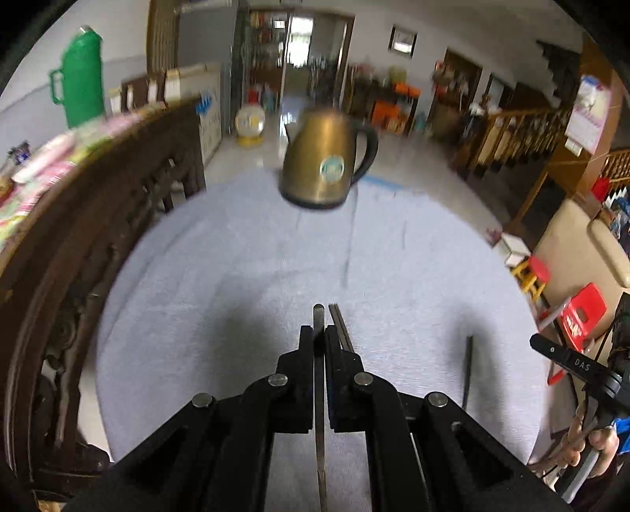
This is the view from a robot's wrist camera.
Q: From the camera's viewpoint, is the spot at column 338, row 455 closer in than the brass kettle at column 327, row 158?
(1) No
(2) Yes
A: 2
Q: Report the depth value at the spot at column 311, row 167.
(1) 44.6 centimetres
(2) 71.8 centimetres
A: 1
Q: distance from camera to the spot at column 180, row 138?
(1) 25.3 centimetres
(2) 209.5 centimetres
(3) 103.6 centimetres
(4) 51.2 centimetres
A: 4
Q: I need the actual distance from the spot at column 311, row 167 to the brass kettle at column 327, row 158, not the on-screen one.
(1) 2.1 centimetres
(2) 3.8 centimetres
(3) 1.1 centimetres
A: 2
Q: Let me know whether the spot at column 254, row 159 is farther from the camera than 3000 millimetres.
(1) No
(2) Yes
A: 1
